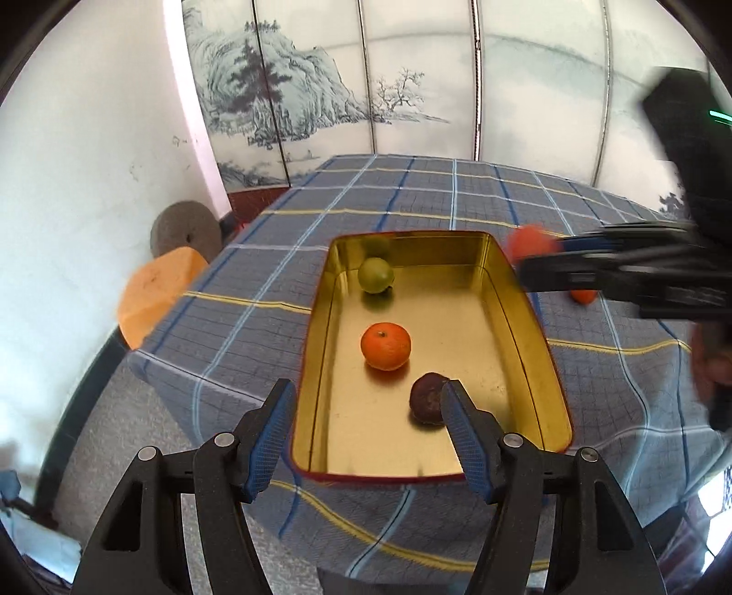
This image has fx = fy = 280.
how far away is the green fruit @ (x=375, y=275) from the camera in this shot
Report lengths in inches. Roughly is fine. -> 11in
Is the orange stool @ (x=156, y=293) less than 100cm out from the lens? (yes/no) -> yes
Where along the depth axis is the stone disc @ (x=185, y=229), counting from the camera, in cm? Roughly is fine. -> 129cm
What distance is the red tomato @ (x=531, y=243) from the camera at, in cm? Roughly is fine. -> 13cm
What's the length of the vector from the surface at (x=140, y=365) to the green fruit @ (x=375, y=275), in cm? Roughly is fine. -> 31cm
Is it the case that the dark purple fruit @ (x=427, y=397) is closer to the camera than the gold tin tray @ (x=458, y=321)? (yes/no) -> yes
